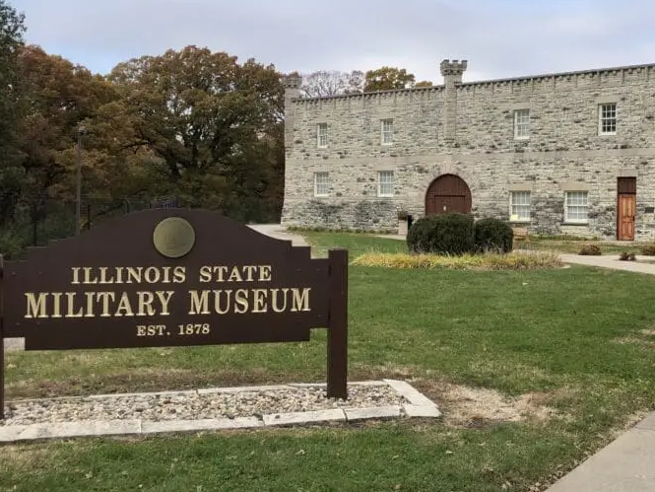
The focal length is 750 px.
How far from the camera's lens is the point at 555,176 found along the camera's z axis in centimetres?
3147

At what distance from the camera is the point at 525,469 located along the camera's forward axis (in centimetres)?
449

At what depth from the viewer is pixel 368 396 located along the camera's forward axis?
610cm

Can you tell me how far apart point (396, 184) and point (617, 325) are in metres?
27.3

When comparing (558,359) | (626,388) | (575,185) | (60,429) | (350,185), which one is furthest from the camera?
(350,185)

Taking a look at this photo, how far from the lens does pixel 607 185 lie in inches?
1187

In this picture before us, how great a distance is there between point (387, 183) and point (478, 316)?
88.2 ft

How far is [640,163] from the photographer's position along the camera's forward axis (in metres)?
29.3

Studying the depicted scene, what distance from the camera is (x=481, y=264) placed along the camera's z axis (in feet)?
56.9

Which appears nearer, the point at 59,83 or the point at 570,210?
the point at 570,210

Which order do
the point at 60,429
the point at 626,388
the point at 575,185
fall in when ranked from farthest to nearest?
1. the point at 575,185
2. the point at 626,388
3. the point at 60,429

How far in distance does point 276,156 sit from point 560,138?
2615cm

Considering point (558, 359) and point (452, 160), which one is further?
point (452, 160)

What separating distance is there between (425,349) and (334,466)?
3.81 metres

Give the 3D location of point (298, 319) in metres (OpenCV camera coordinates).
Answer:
(-0.22, 0.57, 5.89)

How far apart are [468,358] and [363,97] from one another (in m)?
31.0

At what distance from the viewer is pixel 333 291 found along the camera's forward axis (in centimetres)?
594

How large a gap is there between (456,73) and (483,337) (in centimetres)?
2729

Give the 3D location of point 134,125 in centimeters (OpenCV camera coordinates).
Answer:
(-1174, -736, 4631)

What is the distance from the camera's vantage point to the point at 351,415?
216 inches

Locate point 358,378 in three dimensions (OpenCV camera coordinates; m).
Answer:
(0.29, 1.21, 6.95)

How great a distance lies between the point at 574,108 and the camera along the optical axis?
30795mm

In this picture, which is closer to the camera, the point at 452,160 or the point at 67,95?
the point at 452,160
